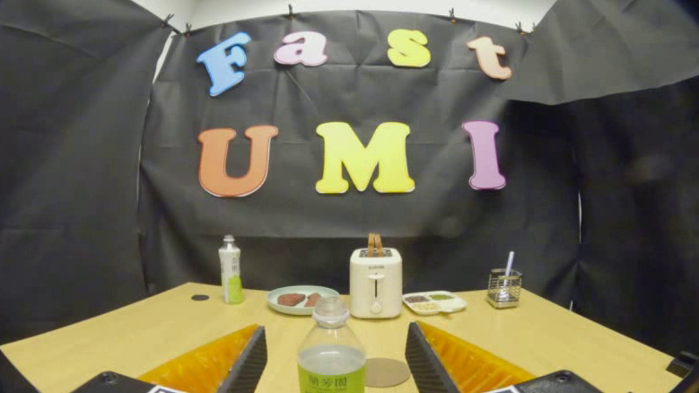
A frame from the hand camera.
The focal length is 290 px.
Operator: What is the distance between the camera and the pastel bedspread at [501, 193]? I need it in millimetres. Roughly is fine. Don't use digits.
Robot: Pastel bedspread not visible
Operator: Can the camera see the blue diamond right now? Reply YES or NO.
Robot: NO
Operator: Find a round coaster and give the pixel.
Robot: [387, 371]
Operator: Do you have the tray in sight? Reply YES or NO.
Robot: YES
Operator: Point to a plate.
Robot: [301, 299]
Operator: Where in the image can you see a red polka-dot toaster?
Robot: Not in the image
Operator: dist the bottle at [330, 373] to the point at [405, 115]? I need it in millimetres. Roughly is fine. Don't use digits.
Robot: One thousand one millimetres
